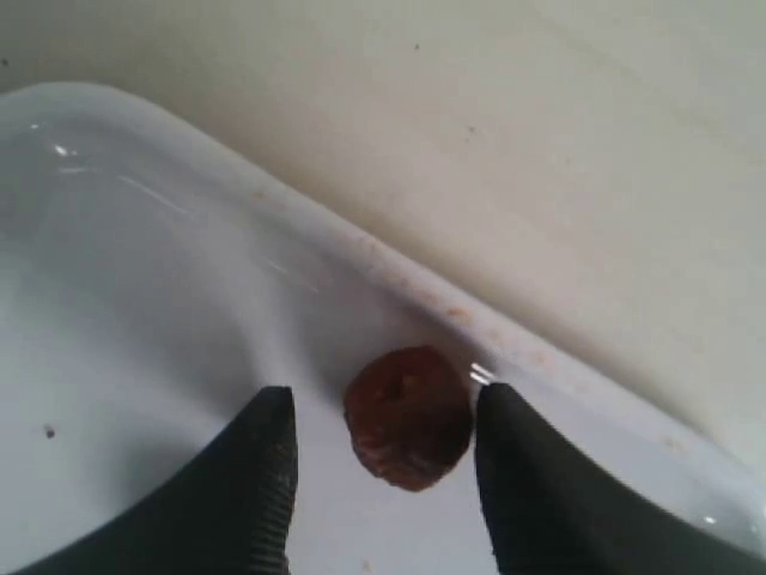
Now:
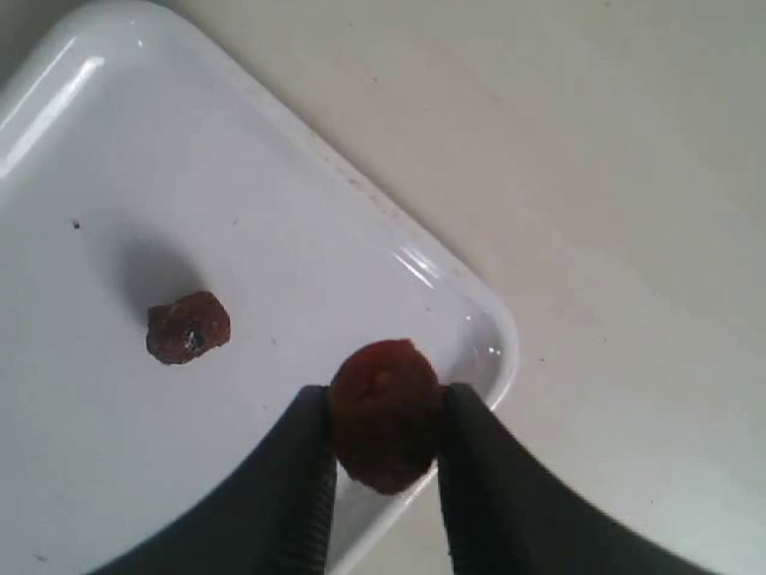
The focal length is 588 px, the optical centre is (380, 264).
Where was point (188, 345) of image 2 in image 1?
out of view
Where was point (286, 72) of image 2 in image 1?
[317, 146]
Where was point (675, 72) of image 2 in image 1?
out of view
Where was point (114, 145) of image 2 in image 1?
[78, 308]
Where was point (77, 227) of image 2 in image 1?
[51, 434]
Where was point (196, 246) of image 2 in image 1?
hidden
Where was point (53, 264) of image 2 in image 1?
[29, 490]
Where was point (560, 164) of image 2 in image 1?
out of view
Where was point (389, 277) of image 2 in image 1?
hidden
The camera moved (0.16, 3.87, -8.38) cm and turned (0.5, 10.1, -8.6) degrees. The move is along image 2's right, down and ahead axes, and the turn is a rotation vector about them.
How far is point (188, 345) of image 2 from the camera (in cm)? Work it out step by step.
In image 1: out of view, so can't triangulate
Estimated depth ≈ 19.3 cm
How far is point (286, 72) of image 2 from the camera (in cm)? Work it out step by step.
In image 1: (317, 146)
Lens distortion: small
With the camera's turn undone = (317, 146) rotated by (-0.5, -10.1, 8.6) degrees = (229, 131)
Parallax in y = 131 - 72 = 59 px
Pixels from centre = 131 - 264 = -133 px
Depth = (focal length · move down - pixels from centre · move ahead) / parallax = (588 · 3.87 - (-133) · (-8.38)) / 59 = (2275.56 - 1114.54) / 59 = 1161.02 / 59 = 19.7 cm
